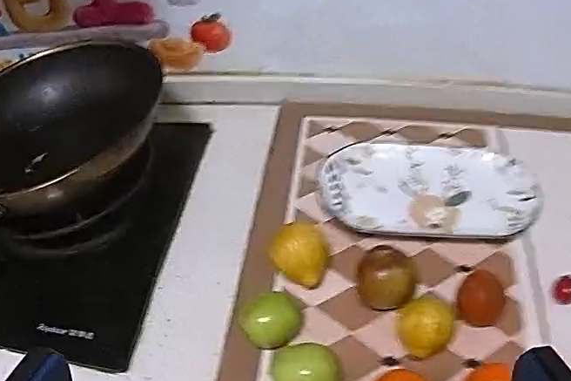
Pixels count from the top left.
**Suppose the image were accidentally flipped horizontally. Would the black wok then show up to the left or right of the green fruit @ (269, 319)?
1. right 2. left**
1

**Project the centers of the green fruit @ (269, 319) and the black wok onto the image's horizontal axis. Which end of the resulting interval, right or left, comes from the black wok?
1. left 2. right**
1

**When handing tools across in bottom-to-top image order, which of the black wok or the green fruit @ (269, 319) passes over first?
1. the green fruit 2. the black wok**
1

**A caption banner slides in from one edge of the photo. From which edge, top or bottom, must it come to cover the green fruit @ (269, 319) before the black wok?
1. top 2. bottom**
2

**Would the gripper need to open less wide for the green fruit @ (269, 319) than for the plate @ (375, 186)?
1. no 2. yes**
2

